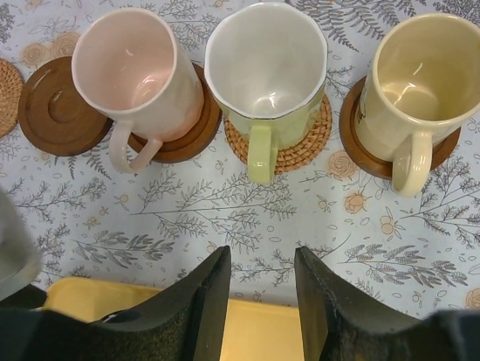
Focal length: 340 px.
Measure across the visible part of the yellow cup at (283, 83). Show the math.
Actual size ≈ 7.5 cm
Edge pixels: (222, 110), (327, 64)
Size in the image = sqrt((327 - 222)^2 + (110 - 64)^2) = 115 px
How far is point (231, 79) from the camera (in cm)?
27.2
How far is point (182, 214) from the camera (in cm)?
34.4
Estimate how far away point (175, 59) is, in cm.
25.8
